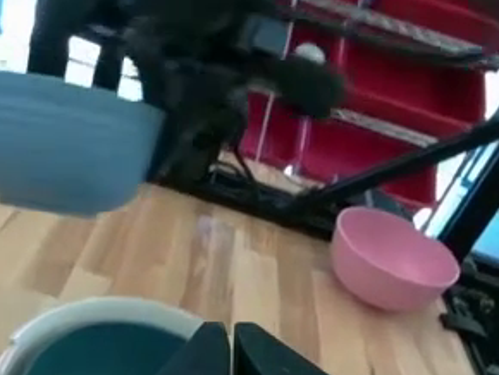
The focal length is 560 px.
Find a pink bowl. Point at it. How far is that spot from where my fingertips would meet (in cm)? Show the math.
Where the fingertips would meet: pixel (221, 349), depth ≈ 11.0 cm
Pink bowl: pixel (389, 246), depth ≈ 70.3 cm
Forward = object depth - fingertip depth = 70.3 - 11.0 = 59.3 cm
Right of the fingertips ≈ 26.8 cm
Down from the fingertips ≈ -2.5 cm
Straight-line distance = sqrt(forward^2 + right^2 + down^2) = sqrt(59.3^2 + 26.8^2 + (-2.5)^2) = 65.1 cm
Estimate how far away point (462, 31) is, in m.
1.92
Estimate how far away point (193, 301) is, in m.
0.57
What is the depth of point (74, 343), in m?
0.37
